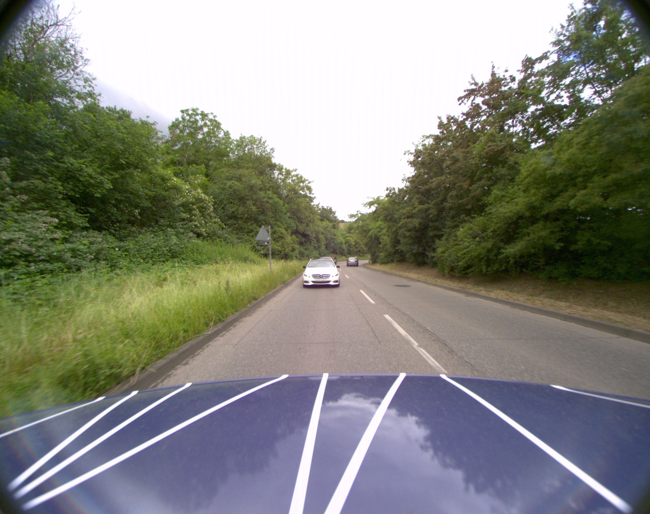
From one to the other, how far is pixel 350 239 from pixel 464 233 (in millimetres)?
65055

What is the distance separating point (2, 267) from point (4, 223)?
226 cm

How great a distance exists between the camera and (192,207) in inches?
779

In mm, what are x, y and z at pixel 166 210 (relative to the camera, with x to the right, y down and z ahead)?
(-13443, -4146, 19192)

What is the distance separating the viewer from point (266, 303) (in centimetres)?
810

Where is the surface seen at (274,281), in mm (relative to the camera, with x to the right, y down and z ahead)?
(-2444, 1029, 10726)

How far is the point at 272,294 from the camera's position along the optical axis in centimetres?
939

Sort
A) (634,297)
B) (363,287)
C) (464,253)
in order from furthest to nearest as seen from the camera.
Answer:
(363,287)
(464,253)
(634,297)

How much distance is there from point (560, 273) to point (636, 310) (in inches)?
82.0

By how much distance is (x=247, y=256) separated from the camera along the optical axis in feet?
59.4

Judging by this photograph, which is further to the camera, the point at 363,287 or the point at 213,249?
the point at 213,249

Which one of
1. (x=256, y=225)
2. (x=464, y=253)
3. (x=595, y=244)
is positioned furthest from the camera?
(x=256, y=225)

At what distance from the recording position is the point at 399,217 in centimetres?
1870

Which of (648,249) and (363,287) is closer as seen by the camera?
(648,249)

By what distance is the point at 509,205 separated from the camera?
8.48m

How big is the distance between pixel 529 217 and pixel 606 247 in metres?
1.79

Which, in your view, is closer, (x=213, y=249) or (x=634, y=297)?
(x=634, y=297)

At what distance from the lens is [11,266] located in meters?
6.24

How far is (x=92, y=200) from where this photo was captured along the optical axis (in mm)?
10978

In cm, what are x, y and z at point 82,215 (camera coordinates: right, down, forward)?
(-1241, -223, 1163)

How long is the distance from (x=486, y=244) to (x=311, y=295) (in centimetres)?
779

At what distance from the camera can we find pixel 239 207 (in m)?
23.6

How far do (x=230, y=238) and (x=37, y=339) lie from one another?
62.2 feet
